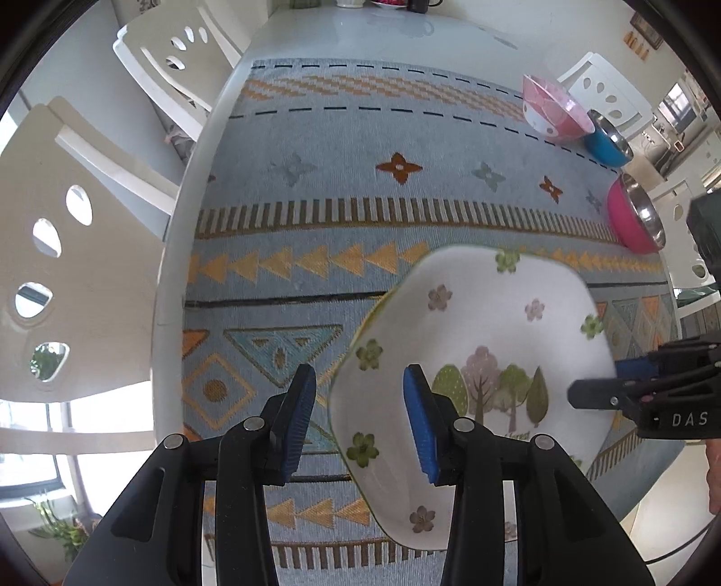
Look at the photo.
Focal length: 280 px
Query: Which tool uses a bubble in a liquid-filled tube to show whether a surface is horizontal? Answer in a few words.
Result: A spirit level
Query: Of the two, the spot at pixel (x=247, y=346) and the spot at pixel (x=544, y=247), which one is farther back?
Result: I think the spot at pixel (x=544, y=247).
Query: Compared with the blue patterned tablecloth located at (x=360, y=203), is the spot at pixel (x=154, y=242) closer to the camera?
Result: No.
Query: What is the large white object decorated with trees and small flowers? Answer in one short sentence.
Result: It is a plate with a tree and flower design.
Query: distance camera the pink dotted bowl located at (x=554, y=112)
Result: Its depth is about 23.0 centimetres.
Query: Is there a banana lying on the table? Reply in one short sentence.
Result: No, there is no banana on the table.
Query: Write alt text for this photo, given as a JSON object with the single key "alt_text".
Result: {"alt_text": "A gripper reaches over a table with a patterned cloth, a decorated white plate and colorful bowls, with white chairs alongside."}
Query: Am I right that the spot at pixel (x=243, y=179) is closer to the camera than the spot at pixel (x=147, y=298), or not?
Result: Yes.
